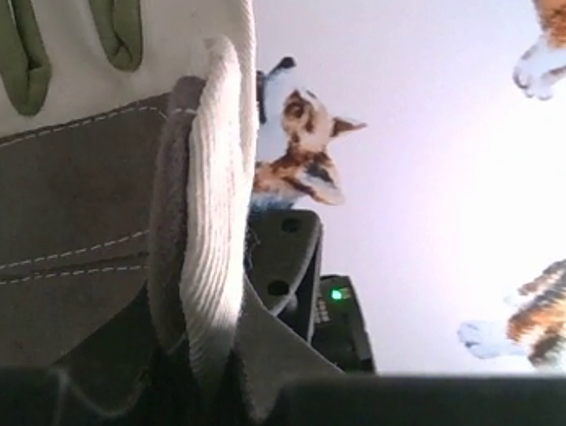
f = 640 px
Figure out whether point [132, 327] or point [346, 85] is nearer the camera.
Options: point [132, 327] | point [346, 85]
Answer: point [132, 327]
Along the viewing direction, how far away is point [521, 139]?
Options: 746 millimeters | 478 millimeters
Answer: 746 millimeters
From the camera's point of view, is point [563, 155] more than 1800 millimeters away?
Options: Yes | No
Answer: No
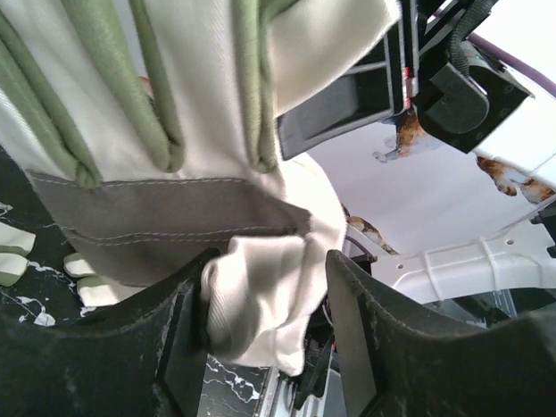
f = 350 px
Figure out whether point [37, 135] or point [551, 179] is nearer the camera.
Options: point [551, 179] | point [37, 135]
Answer: point [37, 135]
Along the viewing direction, how far away is point [336, 104]?
Options: 151 millimeters | 307 millimeters | 75 millimeters
Answer: 151 millimeters
From the camera's point of view, is point [209, 281] more than 200 millimeters away?
Options: No | Yes
Answer: No
